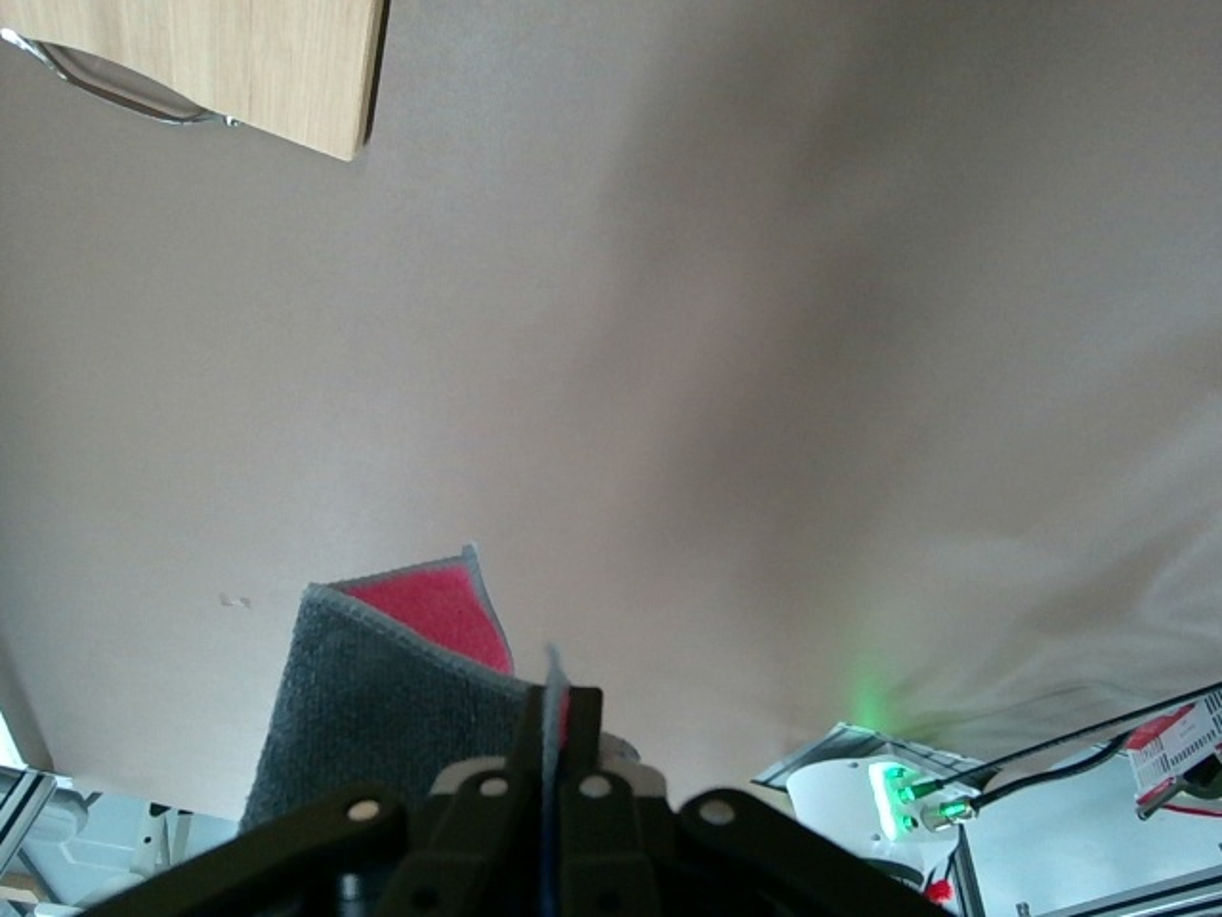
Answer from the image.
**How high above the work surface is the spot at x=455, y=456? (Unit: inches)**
0.0

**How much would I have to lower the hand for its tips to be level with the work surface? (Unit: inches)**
12.4

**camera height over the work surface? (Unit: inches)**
15.3

